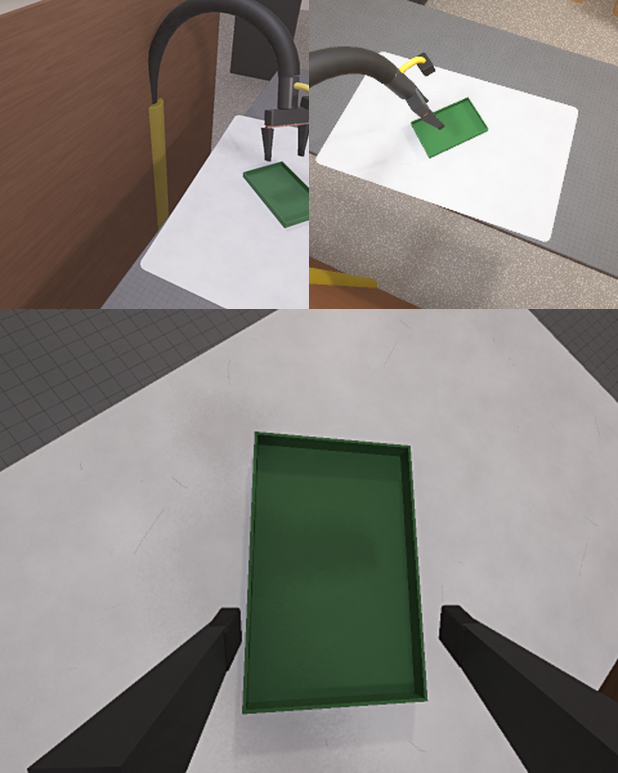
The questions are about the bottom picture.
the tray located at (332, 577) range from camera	22 centimetres
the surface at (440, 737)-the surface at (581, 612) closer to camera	the surface at (440, 737)
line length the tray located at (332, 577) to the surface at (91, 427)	20 centimetres
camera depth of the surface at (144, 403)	23 centimetres
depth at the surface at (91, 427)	22 centimetres
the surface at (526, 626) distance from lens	23 centimetres
